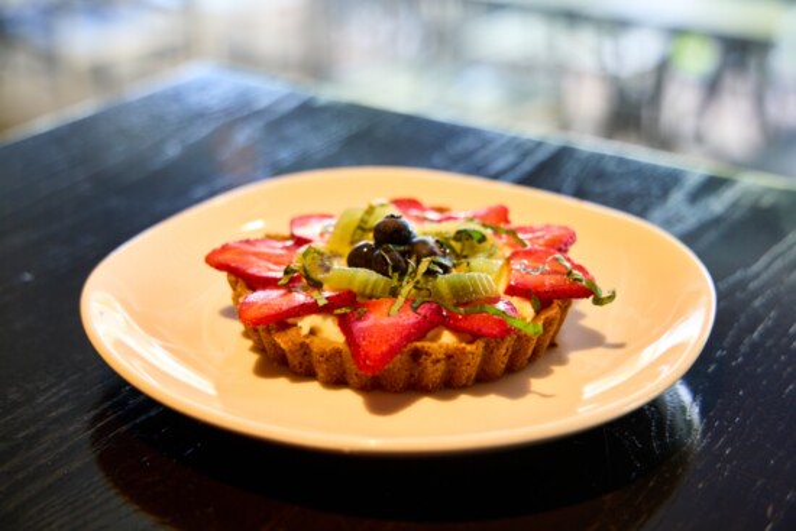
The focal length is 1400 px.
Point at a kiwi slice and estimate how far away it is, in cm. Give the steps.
Pixel: (358, 281)
Edge pixels: (323, 277), (391, 287)
Apparent span = sqrt((391 - 323)^2 + (287 - 277)^2) = 69 px
Real span: about 2.2 cm
Depth = focal length * real span / apparent span = 1400 * 2.2 / 69 = 44.6 cm
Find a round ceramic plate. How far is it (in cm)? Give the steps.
Pixel: (272, 402)
Edge pixels: (86, 320), (711, 324)
Apparent span = sqrt((711 - 86)^2 + (324 - 320)^2) = 625 px
Real span: about 20.8 cm
Depth = focal length * real span / apparent span = 1400 * 20.8 / 625 = 46.6 cm
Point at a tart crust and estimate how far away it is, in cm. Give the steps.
Pixel: (410, 359)
Edge pixels: (253, 345), (543, 353)
Apparent span = sqrt((543 - 253)^2 + (353 - 345)^2) = 290 px
Real span: about 9.2 cm
Depth = focal length * real span / apparent span = 1400 * 9.2 / 290 = 44.4 cm
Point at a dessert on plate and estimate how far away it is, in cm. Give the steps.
Pixel: (405, 294)
Edge pixels: (232, 297), (611, 294)
Apparent span = sqrt((611 - 232)^2 + (297 - 294)^2) = 379 px
Real span: about 12.3 cm
Depth = focal length * real span / apparent span = 1400 * 12.3 / 379 = 45.4 cm
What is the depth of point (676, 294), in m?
0.482
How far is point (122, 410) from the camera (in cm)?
44.8
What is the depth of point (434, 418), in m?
0.432
